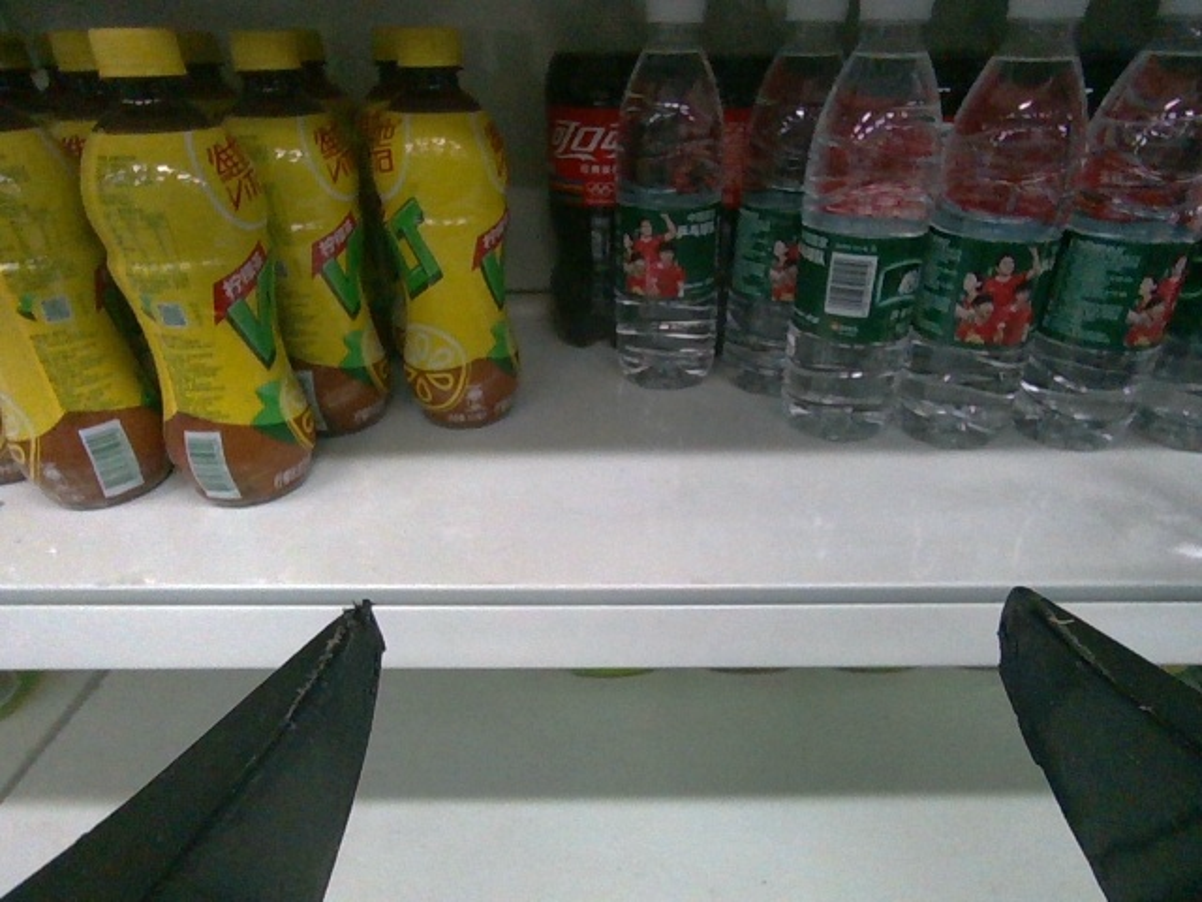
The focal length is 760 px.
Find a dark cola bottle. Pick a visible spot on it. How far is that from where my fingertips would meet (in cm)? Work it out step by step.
Where the fingertips would meet: pixel (681, 639), depth ≈ 10.0 cm
Dark cola bottle: pixel (581, 209), depth ≈ 49.0 cm
Forward = object depth - fingertip depth = 49.0 - 10.0 = 39.0 cm
Right of the fingertips ≈ -3.1 cm
Down from the fingertips ≈ -19.2 cm
Straight-line distance = sqrt(forward^2 + right^2 + down^2) = sqrt(39.0^2 + (-3.1)^2 + (-19.2)^2) = 43.6 cm
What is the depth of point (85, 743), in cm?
55.4
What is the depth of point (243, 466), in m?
0.354
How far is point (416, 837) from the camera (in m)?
0.493
